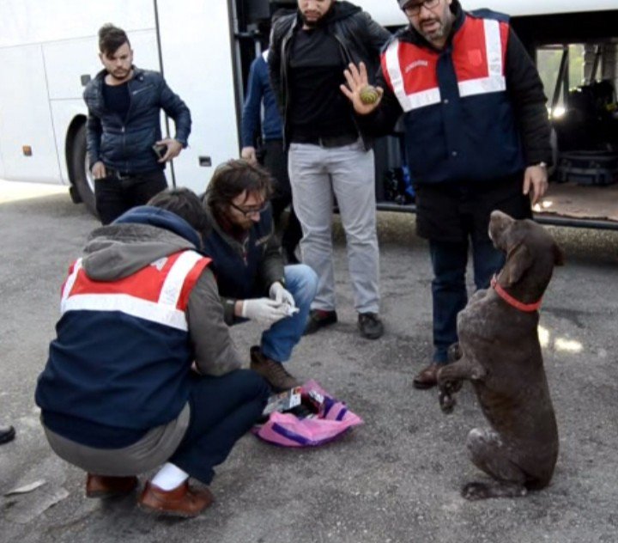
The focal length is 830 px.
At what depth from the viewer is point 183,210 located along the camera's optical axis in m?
2.82

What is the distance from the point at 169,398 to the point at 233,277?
973 mm

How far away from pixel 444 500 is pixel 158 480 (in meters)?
0.98

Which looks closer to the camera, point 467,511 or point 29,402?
point 467,511

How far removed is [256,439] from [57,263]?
3.87m

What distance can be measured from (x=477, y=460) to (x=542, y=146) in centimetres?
133

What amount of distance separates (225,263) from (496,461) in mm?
1347

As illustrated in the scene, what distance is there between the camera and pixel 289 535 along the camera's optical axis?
8.97ft

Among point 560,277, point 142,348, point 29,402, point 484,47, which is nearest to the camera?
point 142,348

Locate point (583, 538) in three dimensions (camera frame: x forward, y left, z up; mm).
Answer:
(2611, -865, -841)

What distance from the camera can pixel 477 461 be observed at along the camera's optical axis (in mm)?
2840

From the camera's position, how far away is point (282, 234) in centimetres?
576

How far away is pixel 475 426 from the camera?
11.1 ft

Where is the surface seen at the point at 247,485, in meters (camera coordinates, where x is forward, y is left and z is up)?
(3.06, 0.23, -0.79)

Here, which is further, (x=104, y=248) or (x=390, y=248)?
(x=390, y=248)

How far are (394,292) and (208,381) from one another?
2706 millimetres

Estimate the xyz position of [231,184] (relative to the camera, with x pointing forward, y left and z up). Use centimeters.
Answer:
(324, 30, 34)

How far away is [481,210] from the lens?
350cm

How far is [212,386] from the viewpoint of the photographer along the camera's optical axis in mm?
2793

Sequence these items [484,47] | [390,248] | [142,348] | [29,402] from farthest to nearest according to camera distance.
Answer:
[390,248] → [29,402] → [484,47] → [142,348]

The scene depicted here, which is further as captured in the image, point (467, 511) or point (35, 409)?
point (35, 409)

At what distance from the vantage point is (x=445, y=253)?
12.0ft

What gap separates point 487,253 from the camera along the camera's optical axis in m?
3.55
